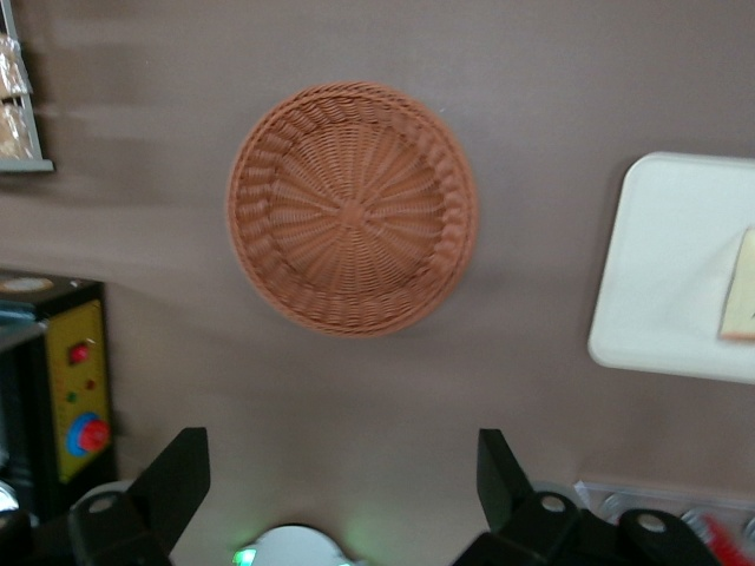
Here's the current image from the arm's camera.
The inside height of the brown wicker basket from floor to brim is 1.8 inches.
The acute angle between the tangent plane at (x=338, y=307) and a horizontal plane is 41°.
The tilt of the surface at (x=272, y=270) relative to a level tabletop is 52°.
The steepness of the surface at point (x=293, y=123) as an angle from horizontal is 54°.
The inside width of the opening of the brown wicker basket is 10.8 inches.
